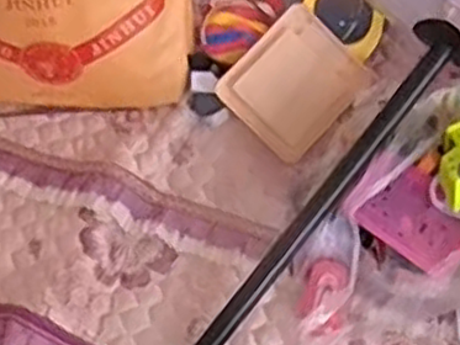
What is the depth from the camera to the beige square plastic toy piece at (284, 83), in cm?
94.7
